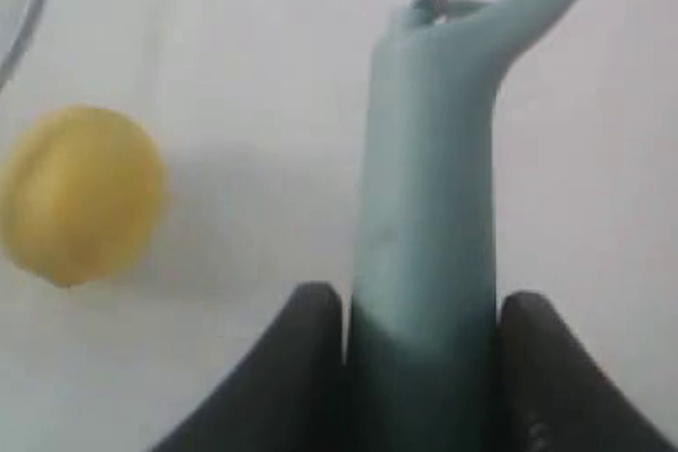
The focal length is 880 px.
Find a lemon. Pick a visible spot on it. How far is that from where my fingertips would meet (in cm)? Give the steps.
Where the fingertips would meet: pixel (419, 362), depth ≈ 12.0 cm
Lemon: pixel (81, 175), depth ≈ 31.1 cm
Forward = object depth - fingertip depth = 31.1 - 12.0 = 19.1 cm
Right of the fingertips ≈ -12.0 cm
Down from the fingertips ≈ -1.5 cm
Total distance = √(forward² + right² + down²) = √(19.1² + (-12.0)² + (-1.5)²) = 22.6 cm
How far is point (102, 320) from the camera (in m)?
0.348
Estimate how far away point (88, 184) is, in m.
0.311
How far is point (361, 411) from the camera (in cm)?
10.0
